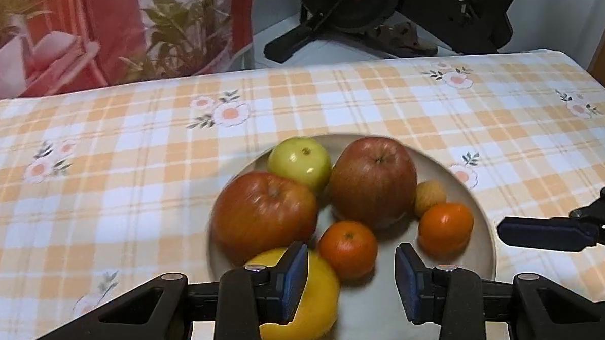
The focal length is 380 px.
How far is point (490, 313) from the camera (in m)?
0.096
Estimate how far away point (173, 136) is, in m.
0.336
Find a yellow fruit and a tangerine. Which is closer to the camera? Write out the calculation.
Yellow fruit: pixel (431, 192), depth: about 27.5 cm
Tangerine: pixel (446, 226), depth: about 25.0 cm
Comparison: 25.0 < 27.5
Closer: tangerine
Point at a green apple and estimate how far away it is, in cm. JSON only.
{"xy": [301, 160], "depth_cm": 26.6}
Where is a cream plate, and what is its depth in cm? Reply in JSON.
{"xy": [372, 325], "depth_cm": 22.6}
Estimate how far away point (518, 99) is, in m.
0.431
